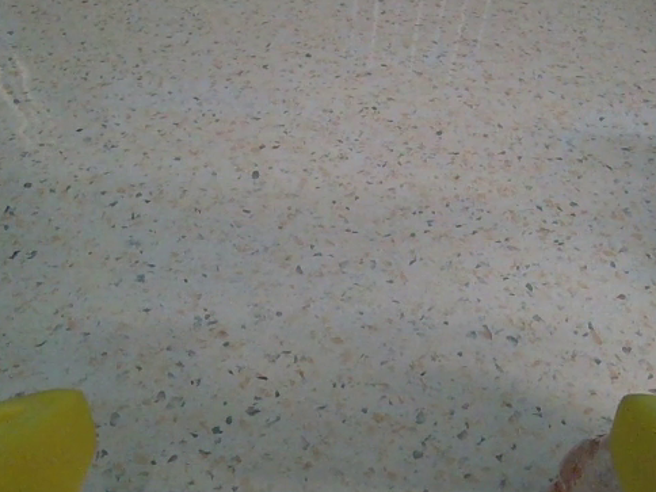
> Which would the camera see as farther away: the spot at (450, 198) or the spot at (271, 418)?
the spot at (450, 198)
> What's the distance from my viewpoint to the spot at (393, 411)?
171 millimeters
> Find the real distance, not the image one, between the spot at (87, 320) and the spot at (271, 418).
76 millimeters
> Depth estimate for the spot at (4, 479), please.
74 millimeters
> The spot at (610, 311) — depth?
197 millimeters
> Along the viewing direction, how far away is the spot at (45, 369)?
177 millimeters
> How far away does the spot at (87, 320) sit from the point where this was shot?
189 millimeters
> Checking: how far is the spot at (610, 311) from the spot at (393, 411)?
94 millimeters
